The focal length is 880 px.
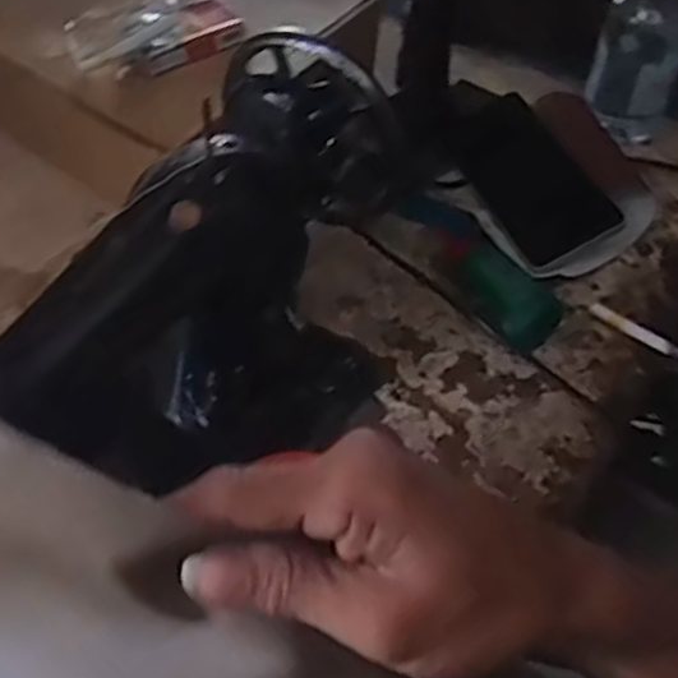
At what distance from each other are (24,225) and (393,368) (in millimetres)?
314

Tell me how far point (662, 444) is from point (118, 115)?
1.530 ft

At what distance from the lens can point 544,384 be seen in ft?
1.99

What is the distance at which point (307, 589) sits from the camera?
0.28 metres

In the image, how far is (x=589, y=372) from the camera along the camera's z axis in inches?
24.29

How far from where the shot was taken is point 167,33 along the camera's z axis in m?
0.65

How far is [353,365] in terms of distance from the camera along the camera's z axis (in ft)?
1.98

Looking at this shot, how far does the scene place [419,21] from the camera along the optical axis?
735mm

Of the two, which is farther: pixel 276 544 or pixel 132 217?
pixel 132 217

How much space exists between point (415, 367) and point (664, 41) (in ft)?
1.07

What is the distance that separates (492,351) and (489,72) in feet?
1.07

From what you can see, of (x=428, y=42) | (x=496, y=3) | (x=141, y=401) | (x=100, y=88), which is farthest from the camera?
(x=496, y=3)

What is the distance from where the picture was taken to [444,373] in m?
0.61

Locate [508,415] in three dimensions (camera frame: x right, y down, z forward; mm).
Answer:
(110, 49, 589)

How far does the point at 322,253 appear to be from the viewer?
0.65 m

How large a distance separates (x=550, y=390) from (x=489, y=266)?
0.305 feet

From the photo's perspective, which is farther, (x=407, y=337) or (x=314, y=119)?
(x=407, y=337)

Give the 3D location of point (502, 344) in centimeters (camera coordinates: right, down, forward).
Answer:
(11.2, 0.3, 62.3)

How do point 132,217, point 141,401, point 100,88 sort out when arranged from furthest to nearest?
1. point 100,88
2. point 141,401
3. point 132,217

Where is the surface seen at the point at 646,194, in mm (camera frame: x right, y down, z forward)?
(240, -114, 703)

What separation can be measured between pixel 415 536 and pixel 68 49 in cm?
52.8

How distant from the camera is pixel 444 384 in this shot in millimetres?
607

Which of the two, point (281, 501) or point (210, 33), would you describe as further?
point (210, 33)
